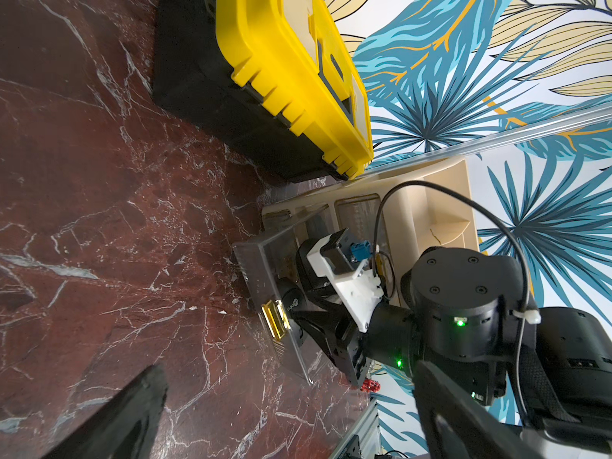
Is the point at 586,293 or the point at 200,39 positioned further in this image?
the point at 586,293

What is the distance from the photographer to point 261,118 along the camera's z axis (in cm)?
30.7

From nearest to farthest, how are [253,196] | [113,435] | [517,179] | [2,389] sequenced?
[113,435]
[2,389]
[253,196]
[517,179]

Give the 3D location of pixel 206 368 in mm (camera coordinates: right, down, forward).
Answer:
(-125, 162, 314)

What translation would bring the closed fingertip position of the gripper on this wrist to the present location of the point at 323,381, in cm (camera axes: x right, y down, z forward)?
(4.2, 26.6, 48.2)

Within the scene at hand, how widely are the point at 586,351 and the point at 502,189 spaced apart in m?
0.750

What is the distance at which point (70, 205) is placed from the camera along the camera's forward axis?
212 mm

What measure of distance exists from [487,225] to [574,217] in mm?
185

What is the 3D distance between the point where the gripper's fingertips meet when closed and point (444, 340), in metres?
0.152

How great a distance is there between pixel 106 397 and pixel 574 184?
1.069 m

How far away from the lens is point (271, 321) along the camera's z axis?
0.306 metres

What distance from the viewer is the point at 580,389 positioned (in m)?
0.188

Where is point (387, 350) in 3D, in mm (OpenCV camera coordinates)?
(78, 110, 255)

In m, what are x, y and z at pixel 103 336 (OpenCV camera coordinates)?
(-0.185, 0.091, 0.222)

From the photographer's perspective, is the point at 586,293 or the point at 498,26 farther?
the point at 586,293

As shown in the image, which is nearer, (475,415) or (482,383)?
(475,415)

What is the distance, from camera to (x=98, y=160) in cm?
23.6

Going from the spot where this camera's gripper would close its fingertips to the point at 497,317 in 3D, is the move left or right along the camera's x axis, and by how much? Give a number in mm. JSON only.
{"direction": "right", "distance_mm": 135}

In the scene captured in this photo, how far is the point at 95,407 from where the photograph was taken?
0.210 m

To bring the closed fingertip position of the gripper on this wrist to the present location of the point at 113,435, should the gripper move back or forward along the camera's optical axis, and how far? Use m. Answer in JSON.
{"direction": "back", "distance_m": 0.030}

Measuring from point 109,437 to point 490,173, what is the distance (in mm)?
1011

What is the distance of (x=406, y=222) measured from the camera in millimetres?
294

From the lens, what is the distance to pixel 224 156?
1.293 ft

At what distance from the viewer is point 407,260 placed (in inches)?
11.79

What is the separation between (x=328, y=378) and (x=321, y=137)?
1.643 feet

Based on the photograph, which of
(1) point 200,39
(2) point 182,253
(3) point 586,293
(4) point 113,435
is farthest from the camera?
(3) point 586,293

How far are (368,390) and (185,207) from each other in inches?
28.37
